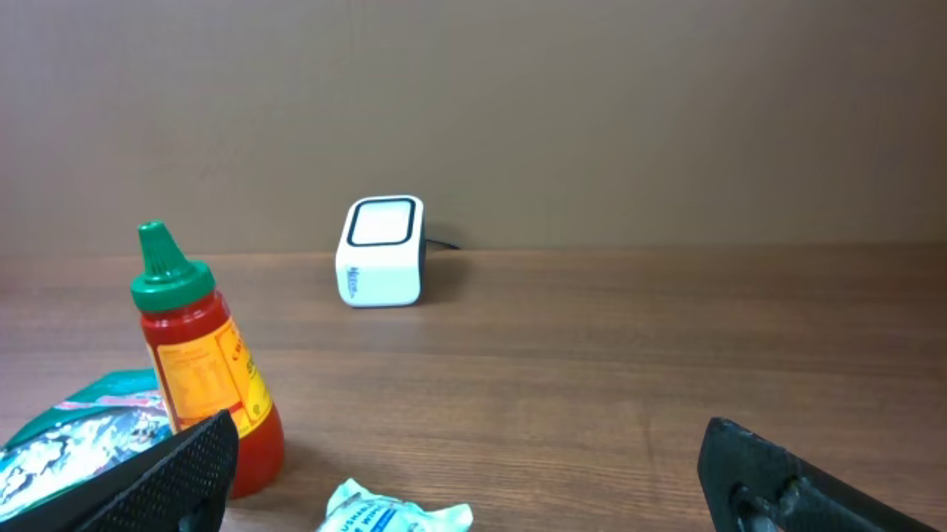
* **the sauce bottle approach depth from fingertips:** 15 centimeters
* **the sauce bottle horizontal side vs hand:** left
